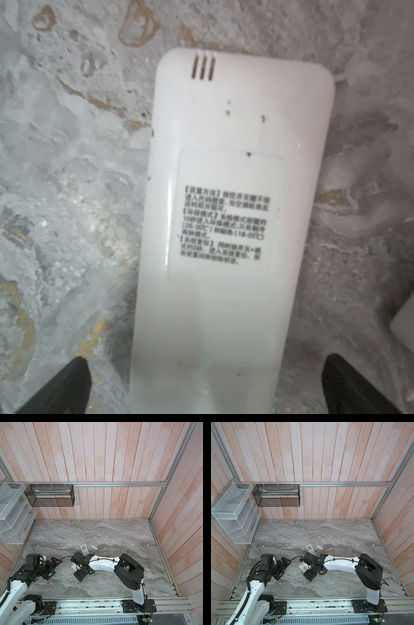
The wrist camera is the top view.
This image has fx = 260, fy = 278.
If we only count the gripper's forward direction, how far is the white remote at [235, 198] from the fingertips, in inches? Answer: About 0.4 inches along the axis.
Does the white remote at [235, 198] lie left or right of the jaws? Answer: Looks like right.
